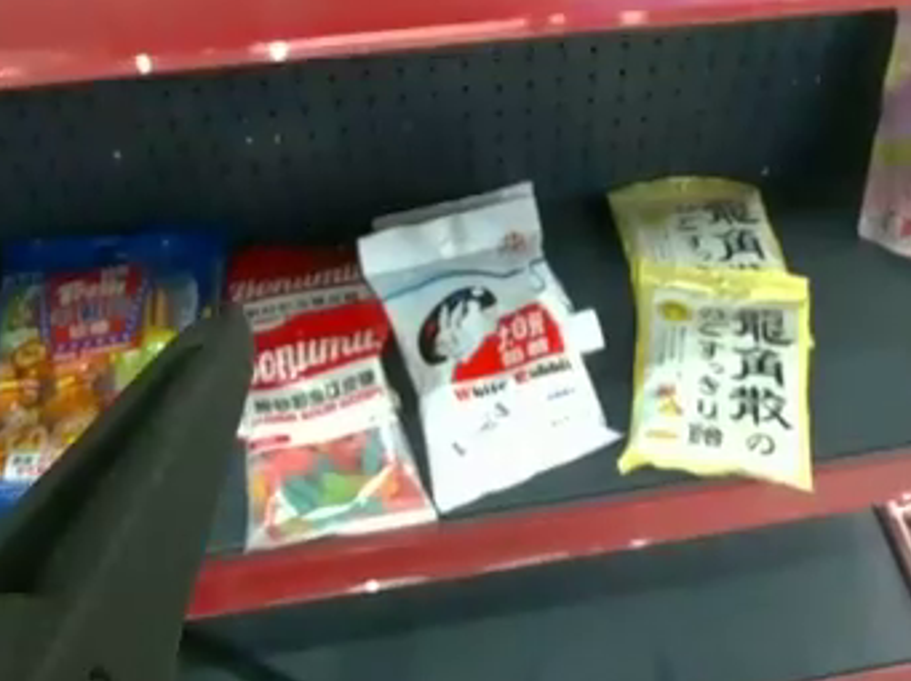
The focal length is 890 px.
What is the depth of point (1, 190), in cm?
67.4
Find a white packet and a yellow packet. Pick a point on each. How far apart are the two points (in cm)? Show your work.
White packet: at (458, 273), depth: about 66.5 cm
Yellow packet: at (719, 423), depth: about 62.4 cm
Gap across the image: about 21.7 cm
Depth gap = 66.5 - 62.4 = 4.1 cm
Total distance = sqrt(gap across the image^2 + depth gap^2) = sqrt(21.7^2 + 4.1^2) = 22.1 cm
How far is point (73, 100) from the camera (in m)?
0.629
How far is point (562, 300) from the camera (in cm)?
67.4
